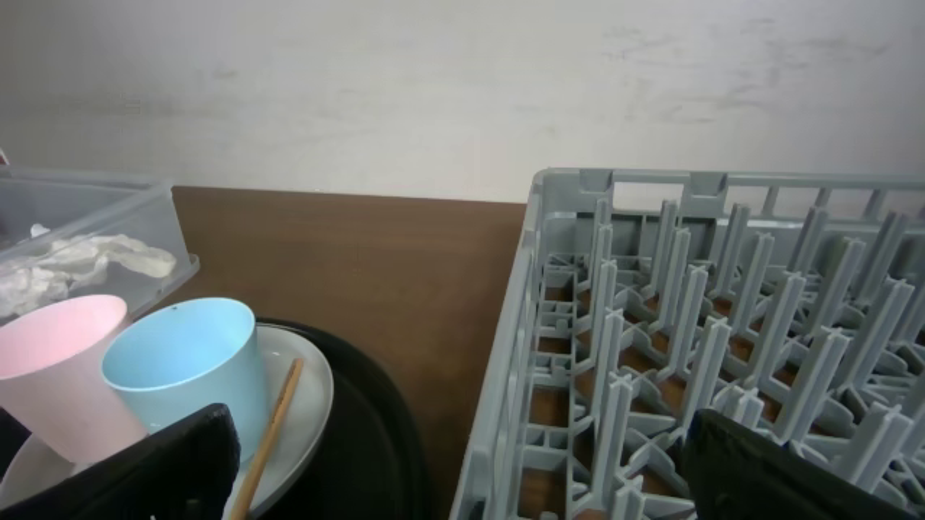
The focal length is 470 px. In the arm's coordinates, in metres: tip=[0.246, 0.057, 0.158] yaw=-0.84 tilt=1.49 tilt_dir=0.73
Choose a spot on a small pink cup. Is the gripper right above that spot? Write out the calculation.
Small pink cup: pixel (59, 397)
Going straight down, the gripper lands: below the picture
Error right in the picture ≈ -0.219 m
Error up in the picture ≈ 0.115 m
Picture right, in the arm's axes = (cos(yaw), sin(yaw)) = (cos(-0.84), sin(-0.84)) = (0.667, -0.745)
Picture up, in the arm's axes = (-sin(yaw), cos(yaw)) = (0.745, 0.667)
Move = error right × picture right + error up × picture up = -0.219 × (0.667, -0.745) + 0.115 × (0.745, 0.667) = (-0.060, 0.240) m
Goal = tip + move = (0.246, 0.057) + (-0.060, 0.240) = (0.186, 0.297) m
Distance to move = √((-0.060)² + 0.240²) = 0.247 m
Lined up (within 0.02 m)? 0.247 ≥ 0.02, so no
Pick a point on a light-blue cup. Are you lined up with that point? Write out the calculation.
Light-blue cup: pixel (181, 360)
Going straight down, the gripper lands: below the picture
Error right in the picture ≈ -0.173 m
Error up in the picture ≈ 0.148 m
Picture right, in the arm's axes = (cos(yaw), sin(yaw)) = (cos(-0.84), sin(-0.84)) = (0.667, -0.745)
Picture up, in the arm's axes = (-sin(yaw), cos(yaw)) = (0.745, 0.667)
Move = error right × picture right + error up × picture up = -0.173 × (0.667, -0.745) + 0.148 × (0.745, 0.667) = (-0.005, 0.228) m
Goal = tip + move = (0.246, 0.057) + (-0.005, 0.228) = (0.241, 0.285) m
Distance to move = √((-0.005)² + 0.228²) = 0.228 m
Lined up (within 0.02 m)? 0.228 ≥ 0.02, so no
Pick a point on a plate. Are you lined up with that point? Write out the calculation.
Plate: pixel (36, 470)
Going straight down, the gripper lands: below the picture
Error right in the picture ≈ -0.255 m
Error up in the picture ≈ 0.110 m
Picture right, in the arm's axes = (cos(yaw), sin(yaw)) = (cos(-0.84), sin(-0.84)) = (0.667, -0.745)
Picture up, in the arm's axes = (-sin(yaw), cos(yaw)) = (0.745, 0.667)
Move = error right × picture right + error up × picture up = -0.255 × (0.667, -0.745) + 0.110 × (0.745, 0.667) = (-0.088, 0.263) m
Goal = tip + move = (0.246, 0.057) + (-0.088, 0.263) = (0.158, 0.320) m
Distance to move = √((-0.088)² + 0.263²) = 0.277 m
Lined up (within 0.02 m)? 0.277 ≥ 0.02, so no
